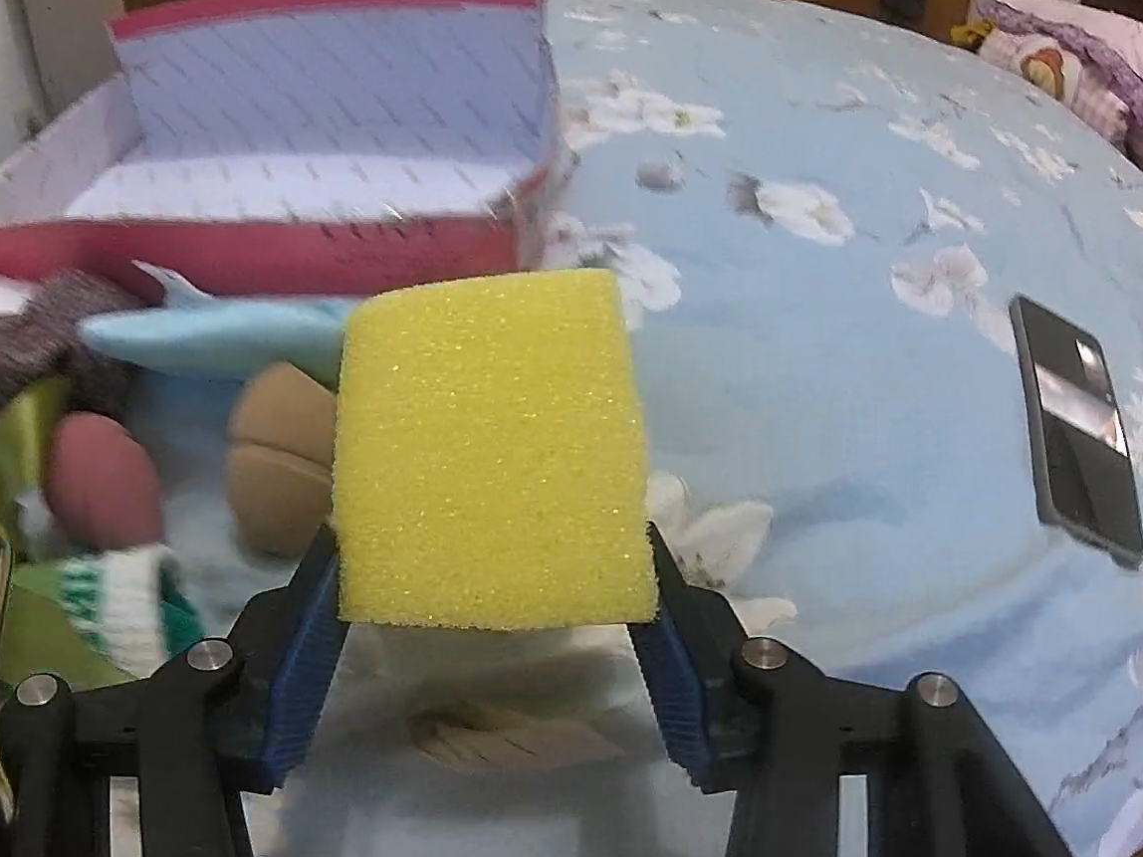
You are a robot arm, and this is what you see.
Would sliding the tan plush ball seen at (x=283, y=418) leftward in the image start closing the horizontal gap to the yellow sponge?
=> No.
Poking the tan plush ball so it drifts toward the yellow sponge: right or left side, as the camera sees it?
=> Left.
